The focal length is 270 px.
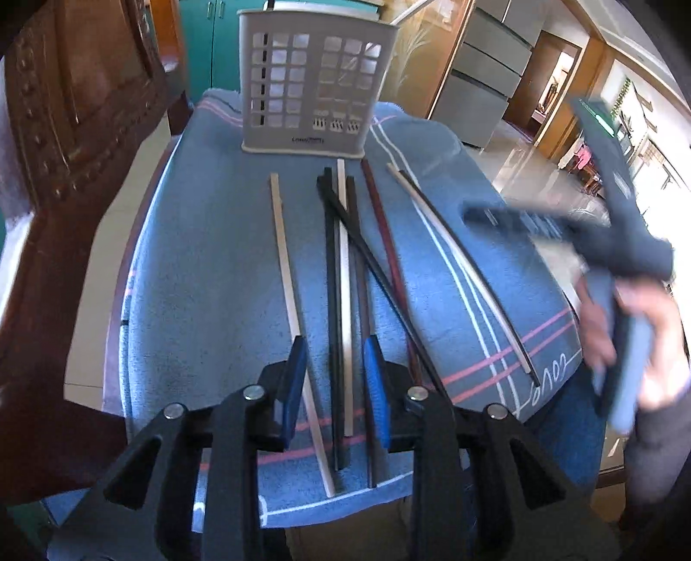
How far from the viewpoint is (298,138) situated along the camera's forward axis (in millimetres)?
238

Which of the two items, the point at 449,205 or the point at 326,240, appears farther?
the point at 449,205

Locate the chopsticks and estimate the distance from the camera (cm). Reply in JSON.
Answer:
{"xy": [346, 268], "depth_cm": 17.3}

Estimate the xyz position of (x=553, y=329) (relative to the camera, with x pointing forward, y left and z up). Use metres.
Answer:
(0.178, -0.198, -0.044)

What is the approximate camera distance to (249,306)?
147 millimetres

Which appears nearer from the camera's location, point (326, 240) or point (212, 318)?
point (212, 318)

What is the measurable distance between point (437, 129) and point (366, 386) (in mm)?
339

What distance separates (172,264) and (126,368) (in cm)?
7.0

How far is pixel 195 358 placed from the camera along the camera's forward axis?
120mm

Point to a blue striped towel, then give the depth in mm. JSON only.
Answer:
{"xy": [207, 259], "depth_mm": 156}

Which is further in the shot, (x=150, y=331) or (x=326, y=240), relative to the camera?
(x=326, y=240)

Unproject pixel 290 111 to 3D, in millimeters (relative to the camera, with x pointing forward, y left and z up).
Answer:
(211, 43, 160)

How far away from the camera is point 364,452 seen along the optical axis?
0.377 feet

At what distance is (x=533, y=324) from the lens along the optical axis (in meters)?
0.18

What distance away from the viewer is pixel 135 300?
12.0 cm

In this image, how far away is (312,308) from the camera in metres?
0.15

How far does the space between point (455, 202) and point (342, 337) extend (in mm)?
192

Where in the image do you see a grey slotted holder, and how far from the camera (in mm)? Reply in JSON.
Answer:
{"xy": [318, 86], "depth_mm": 191}

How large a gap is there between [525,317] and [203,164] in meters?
0.31

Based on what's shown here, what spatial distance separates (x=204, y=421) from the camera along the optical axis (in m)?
0.06
